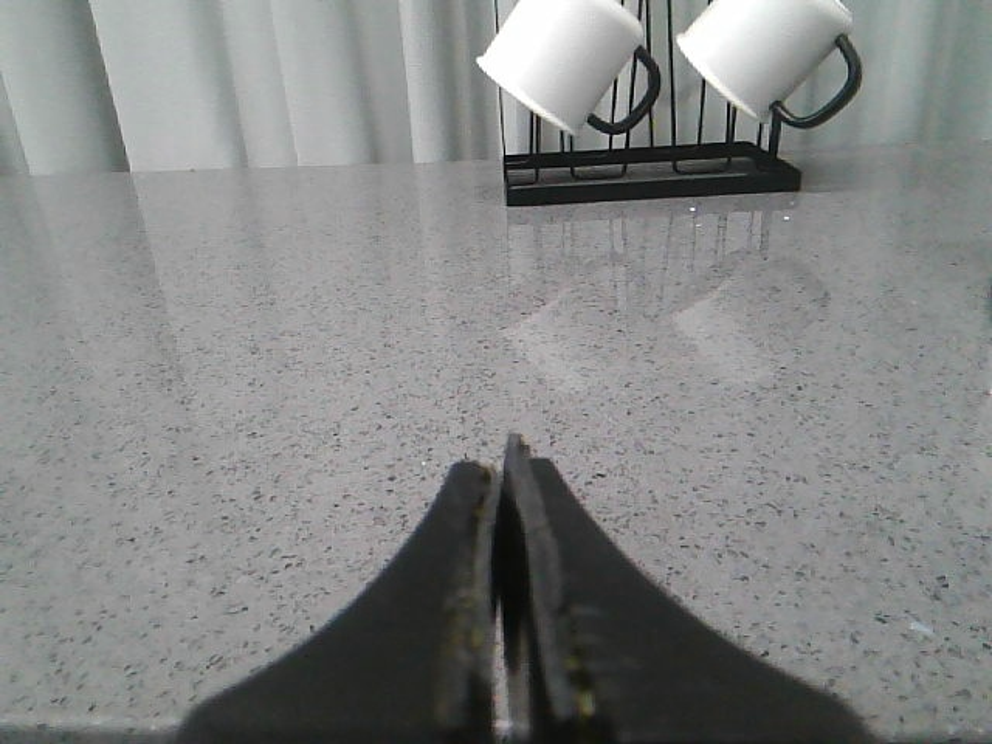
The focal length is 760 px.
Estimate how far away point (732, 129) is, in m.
0.639
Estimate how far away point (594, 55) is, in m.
0.516
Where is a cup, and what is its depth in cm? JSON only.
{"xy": [752, 47], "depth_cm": 51.9}
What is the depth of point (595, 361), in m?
0.340
